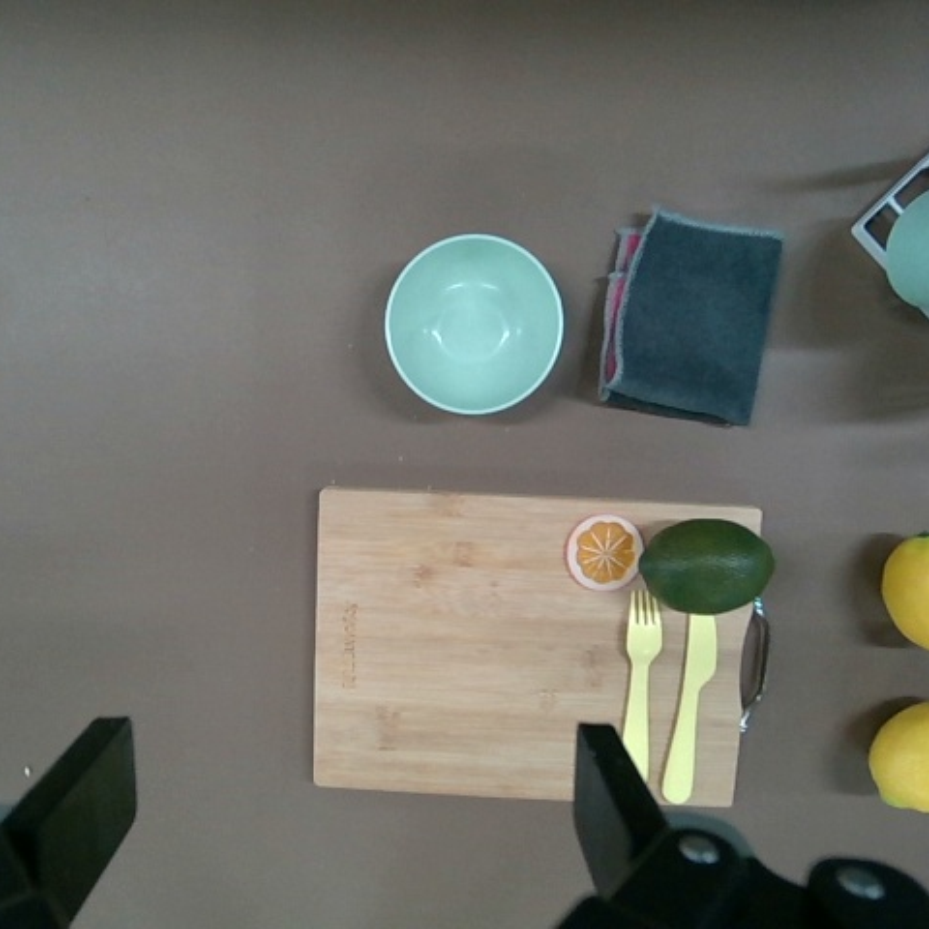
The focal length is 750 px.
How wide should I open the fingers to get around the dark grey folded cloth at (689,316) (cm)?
11.9 cm

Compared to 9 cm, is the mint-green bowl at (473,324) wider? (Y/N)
Y

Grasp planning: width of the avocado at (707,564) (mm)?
88 mm

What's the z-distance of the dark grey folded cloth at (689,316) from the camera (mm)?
535 mm

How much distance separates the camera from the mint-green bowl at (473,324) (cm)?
54.8 cm

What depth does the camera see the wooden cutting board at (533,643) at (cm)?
57.1 cm

